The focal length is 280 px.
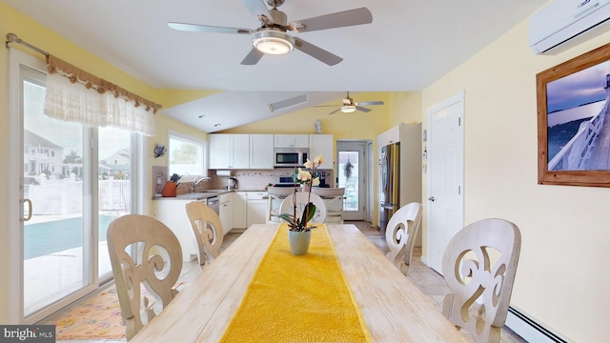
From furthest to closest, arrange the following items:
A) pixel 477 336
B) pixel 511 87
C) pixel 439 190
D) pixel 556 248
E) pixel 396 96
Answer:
1. pixel 396 96
2. pixel 439 190
3. pixel 511 87
4. pixel 556 248
5. pixel 477 336

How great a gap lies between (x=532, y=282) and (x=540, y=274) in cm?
11

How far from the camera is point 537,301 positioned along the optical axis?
1.94 meters

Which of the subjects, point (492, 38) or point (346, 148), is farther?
point (346, 148)

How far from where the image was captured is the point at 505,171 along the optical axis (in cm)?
223

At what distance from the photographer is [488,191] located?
244 centimetres

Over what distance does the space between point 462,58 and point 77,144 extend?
12.0 feet

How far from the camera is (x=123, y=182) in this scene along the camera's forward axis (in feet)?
10.5

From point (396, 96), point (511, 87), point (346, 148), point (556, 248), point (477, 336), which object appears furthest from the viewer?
point (346, 148)

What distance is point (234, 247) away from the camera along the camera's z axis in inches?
62.3

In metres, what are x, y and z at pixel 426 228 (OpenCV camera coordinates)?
(1.60, 0.75, 3.67)

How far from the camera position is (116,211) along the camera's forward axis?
307 centimetres

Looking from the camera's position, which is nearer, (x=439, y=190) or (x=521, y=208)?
(x=521, y=208)

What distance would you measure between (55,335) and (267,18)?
103 inches

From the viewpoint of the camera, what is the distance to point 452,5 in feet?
5.82

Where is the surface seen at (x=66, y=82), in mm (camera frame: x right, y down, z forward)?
(-1899, -709, 2215)

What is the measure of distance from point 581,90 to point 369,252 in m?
1.54

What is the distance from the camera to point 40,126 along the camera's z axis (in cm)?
214

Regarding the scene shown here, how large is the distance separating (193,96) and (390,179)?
10.5 ft

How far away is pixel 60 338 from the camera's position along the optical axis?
1.99m

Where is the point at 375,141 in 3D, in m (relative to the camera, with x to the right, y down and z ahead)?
(1.54, -0.66, 6.14)

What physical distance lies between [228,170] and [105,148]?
3237mm

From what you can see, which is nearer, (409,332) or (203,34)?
(409,332)
